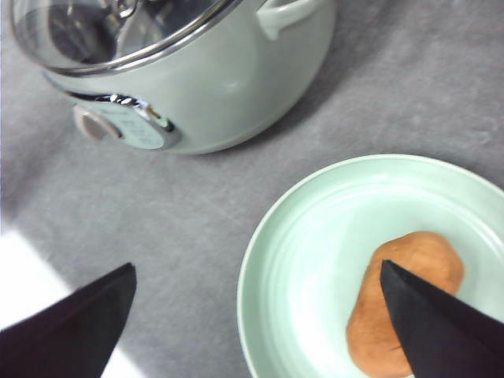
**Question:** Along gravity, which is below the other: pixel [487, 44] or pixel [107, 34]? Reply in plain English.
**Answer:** Pixel [487, 44] is lower.

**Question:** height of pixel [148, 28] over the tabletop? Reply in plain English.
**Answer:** Its height is 1.7 inches.

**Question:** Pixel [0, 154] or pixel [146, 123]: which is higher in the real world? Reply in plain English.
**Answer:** Pixel [146, 123] is higher.

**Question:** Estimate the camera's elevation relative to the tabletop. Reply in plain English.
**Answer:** It's 10.8 inches up.

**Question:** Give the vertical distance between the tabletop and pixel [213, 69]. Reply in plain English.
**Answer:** Its height is 4.3 inches.

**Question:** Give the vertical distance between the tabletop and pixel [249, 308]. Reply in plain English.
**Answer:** Its height is 0.9 inches.

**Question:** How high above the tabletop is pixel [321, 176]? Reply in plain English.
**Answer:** Its height is 1.1 inches.

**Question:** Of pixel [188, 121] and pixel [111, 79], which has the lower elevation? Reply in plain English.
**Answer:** It's pixel [188, 121].

